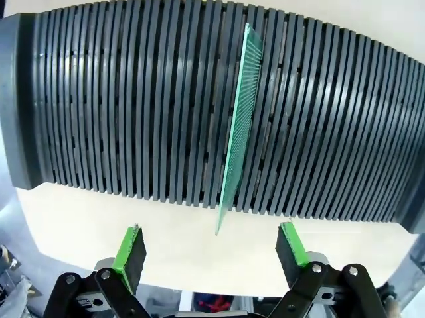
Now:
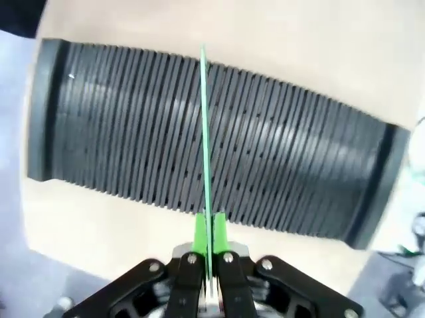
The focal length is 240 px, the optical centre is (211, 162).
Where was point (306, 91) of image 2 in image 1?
[357, 36]
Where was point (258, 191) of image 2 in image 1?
[305, 173]
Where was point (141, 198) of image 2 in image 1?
[150, 194]
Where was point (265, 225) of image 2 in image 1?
[313, 215]
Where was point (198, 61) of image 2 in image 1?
[205, 3]
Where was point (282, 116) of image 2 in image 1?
[331, 71]
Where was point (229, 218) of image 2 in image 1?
[268, 210]
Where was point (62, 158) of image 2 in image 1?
[48, 156]
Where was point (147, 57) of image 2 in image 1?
[132, 8]
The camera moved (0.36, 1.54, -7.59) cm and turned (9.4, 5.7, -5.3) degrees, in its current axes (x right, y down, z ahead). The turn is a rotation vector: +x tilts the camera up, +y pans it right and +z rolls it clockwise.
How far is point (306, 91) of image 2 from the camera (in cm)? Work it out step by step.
Same point in image 1: (357, 36)
Lens distortion: too large to triangulate
Estimated depth ≈ 25.6 cm
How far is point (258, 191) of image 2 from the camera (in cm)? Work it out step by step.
Same point in image 1: (305, 173)
Lens distortion: too large to triangulate
Estimated depth ≈ 27.9 cm
